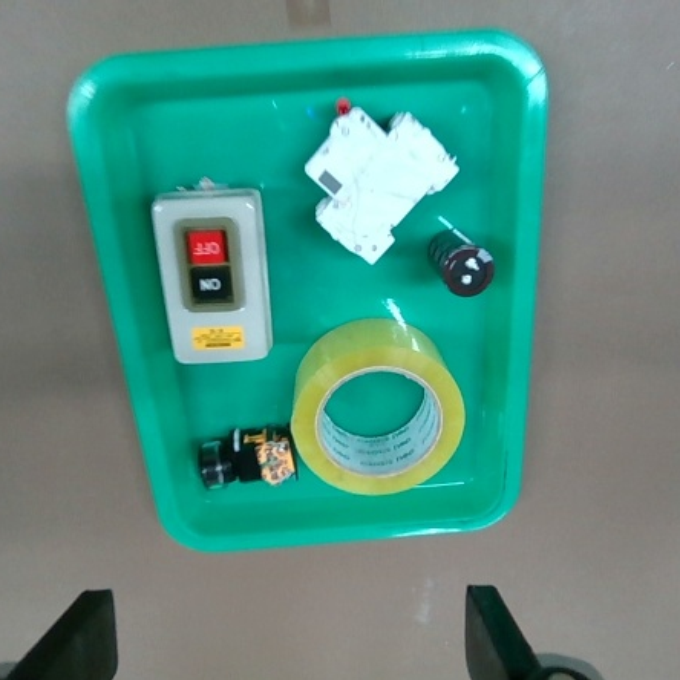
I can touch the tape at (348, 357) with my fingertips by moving 2.0 centimetres to the right, 5.5 centimetres up and 20.3 centimetres forward.
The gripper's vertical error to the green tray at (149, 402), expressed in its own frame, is 2.4 centimetres up.
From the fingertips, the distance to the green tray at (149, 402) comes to 25.2 centimetres.
